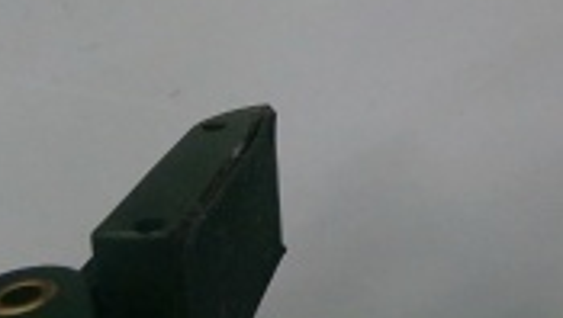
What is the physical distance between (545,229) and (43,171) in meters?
0.122

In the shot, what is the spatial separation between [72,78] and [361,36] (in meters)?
0.078

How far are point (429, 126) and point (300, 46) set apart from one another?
0.143 feet

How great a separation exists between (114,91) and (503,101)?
101 mm

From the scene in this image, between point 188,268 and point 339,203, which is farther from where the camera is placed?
point 339,203

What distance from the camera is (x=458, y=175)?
156 millimetres

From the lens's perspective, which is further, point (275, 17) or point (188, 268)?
point (275, 17)

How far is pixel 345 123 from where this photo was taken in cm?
17.1

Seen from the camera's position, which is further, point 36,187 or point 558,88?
point 36,187

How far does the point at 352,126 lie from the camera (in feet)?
0.558

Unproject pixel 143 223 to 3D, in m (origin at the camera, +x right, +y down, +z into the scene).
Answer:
(-0.013, 0.006, 0.075)

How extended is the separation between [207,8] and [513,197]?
103 mm

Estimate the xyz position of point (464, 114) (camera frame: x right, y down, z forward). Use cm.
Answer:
(4.4, -1.1, 16.3)

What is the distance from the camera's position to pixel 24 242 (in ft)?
0.582

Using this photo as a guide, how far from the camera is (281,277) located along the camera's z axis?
15.5 centimetres

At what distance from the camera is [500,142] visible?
15.7cm

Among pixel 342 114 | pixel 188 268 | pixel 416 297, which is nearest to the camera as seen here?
pixel 188 268

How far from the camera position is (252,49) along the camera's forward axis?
0.191m

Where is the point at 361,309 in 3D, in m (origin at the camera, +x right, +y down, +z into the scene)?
(0.017, 0.031, 0.147)

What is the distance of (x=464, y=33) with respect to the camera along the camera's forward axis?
0.175 metres

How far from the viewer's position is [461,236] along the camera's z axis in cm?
14.9

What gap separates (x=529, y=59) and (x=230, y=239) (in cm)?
11.1

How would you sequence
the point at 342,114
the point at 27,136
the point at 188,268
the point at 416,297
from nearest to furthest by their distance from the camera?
1. the point at 188,268
2. the point at 416,297
3. the point at 342,114
4. the point at 27,136
